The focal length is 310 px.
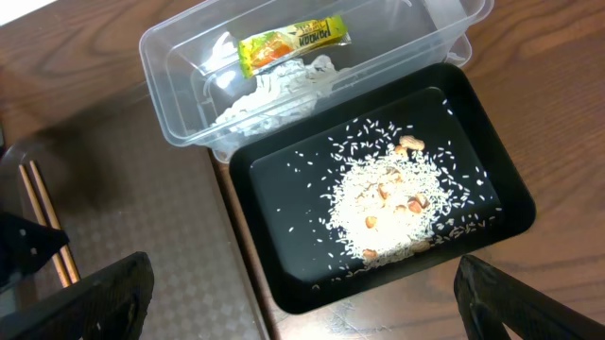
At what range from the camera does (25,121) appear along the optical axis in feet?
1.461

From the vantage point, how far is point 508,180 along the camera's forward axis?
12.27 inches

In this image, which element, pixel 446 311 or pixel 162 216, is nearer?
pixel 446 311

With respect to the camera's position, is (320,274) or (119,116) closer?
(320,274)

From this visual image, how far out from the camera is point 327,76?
0.366 m

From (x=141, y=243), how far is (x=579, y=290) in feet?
1.607

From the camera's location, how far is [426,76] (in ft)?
1.115

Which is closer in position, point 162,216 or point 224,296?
point 224,296

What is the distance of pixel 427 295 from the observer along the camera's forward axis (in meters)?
0.327

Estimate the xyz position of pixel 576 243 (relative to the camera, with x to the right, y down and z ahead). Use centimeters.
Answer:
(28.4, 7.7, 31.2)

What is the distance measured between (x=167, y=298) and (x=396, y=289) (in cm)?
27.2

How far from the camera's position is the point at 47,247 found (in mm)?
306

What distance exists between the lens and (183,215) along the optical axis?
0.384 meters

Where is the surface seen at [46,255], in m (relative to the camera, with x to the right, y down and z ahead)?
(-0.252, 0.087, 0.303)

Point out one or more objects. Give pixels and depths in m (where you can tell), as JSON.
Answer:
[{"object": "green-and-orange wrapper", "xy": [287, 44], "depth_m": 0.364}, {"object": "clear tub", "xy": [162, 57]}, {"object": "black tray", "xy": [283, 274], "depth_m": 0.350}, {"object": "white tissue", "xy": [269, 94]}]

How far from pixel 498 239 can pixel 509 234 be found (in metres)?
0.011

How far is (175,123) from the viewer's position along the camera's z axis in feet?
0.980

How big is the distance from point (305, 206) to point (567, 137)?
0.966ft
